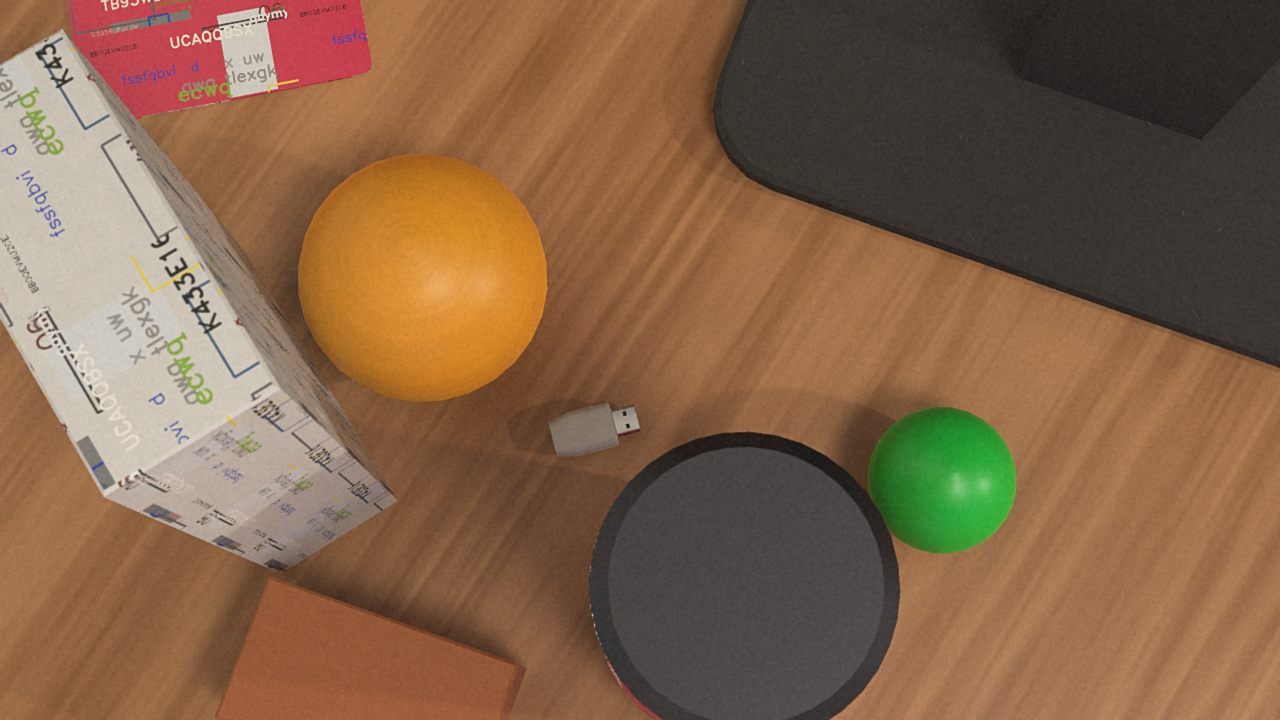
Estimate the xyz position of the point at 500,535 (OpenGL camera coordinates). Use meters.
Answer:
(-0.039, -0.049, -0.490)

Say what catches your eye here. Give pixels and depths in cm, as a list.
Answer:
- box (161, 330): 33.0 cm

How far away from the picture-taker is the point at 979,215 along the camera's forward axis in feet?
1.64

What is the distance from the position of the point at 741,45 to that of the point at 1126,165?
0.12 metres

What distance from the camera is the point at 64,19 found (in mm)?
521

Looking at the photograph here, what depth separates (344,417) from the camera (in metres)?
0.48

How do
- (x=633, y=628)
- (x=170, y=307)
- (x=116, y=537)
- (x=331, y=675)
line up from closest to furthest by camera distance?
(x=170, y=307) → (x=633, y=628) → (x=331, y=675) → (x=116, y=537)

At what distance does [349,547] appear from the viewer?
0.49 m

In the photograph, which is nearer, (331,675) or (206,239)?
(206,239)

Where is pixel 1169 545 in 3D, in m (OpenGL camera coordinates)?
(0.149, -0.052, -0.490)

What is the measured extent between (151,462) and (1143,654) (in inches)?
11.30

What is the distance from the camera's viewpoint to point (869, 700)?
481 mm

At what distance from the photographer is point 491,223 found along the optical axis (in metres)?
0.45

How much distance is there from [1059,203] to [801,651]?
0.19 m

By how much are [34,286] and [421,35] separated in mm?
212

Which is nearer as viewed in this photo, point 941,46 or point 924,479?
point 924,479

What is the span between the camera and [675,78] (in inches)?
20.39

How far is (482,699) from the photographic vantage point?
44.6cm
